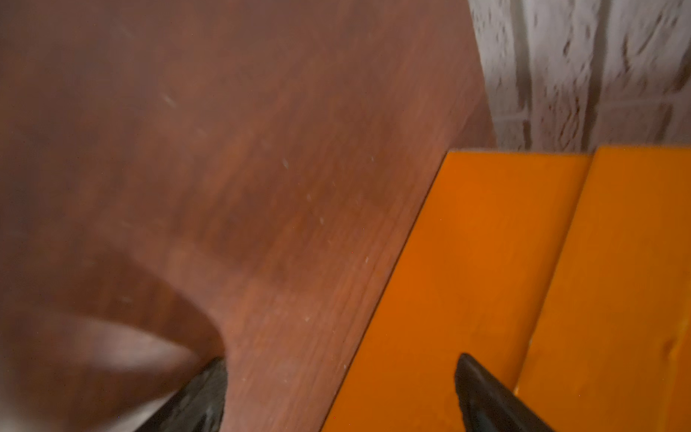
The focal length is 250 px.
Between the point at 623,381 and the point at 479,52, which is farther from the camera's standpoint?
the point at 479,52

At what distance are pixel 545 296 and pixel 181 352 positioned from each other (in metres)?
0.156

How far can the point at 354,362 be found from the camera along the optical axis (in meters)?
0.155

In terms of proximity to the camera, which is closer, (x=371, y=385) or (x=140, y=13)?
(x=140, y=13)

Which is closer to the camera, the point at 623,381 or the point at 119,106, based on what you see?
the point at 119,106

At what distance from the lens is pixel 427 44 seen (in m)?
0.149

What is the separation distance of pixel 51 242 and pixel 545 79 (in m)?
0.303

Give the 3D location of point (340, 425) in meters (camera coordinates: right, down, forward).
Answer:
(-0.003, 0.114, 0.144)

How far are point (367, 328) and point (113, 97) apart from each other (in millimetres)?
156

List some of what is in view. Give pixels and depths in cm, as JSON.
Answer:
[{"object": "orange side wall", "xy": [474, 262], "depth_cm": 14.2}]

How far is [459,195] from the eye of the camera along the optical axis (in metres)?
0.164

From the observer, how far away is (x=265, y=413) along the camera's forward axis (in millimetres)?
118

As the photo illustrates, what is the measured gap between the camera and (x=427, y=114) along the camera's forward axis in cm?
16.2

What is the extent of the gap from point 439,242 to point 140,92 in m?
0.153

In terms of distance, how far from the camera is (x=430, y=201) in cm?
17.4

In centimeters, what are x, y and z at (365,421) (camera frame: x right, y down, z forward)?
(1.1, 10.6, 13.7)

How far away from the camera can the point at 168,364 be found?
8.5 cm

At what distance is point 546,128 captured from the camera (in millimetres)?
246
